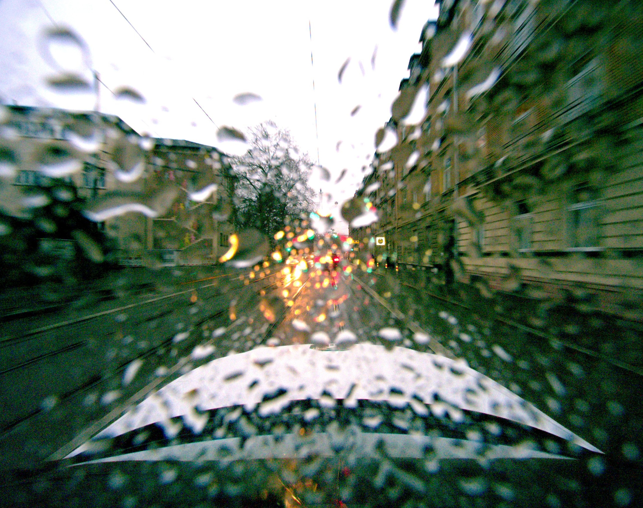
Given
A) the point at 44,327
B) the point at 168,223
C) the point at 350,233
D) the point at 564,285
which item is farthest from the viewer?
the point at 350,233

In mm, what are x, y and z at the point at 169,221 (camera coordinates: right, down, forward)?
(-18301, -3565, 28040)

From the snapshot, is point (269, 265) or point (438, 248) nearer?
point (438, 248)

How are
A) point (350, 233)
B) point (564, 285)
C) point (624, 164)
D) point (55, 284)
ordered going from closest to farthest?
point (624, 164) → point (564, 285) → point (55, 284) → point (350, 233)

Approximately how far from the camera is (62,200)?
1252 centimetres

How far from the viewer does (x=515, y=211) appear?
30.1 feet

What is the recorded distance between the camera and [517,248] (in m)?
9.09

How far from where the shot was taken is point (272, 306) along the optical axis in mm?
6907

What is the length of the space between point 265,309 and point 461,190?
1154 centimetres

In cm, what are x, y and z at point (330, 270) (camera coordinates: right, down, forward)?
(42, 167, 2311)

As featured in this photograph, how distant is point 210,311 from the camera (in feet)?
21.4

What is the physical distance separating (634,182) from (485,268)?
5647 mm

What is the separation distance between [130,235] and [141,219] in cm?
470

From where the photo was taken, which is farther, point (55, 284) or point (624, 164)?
point (55, 284)

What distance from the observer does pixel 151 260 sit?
24251mm

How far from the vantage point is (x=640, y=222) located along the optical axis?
532cm

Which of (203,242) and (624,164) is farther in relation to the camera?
(203,242)

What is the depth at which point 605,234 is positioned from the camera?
599 cm

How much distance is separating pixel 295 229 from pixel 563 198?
60.6 meters

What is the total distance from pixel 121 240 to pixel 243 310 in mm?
23042

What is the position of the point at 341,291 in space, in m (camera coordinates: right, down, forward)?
(0.62, 1.56, 9.86)

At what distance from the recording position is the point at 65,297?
8.41 metres

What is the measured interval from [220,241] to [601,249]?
33.2 m
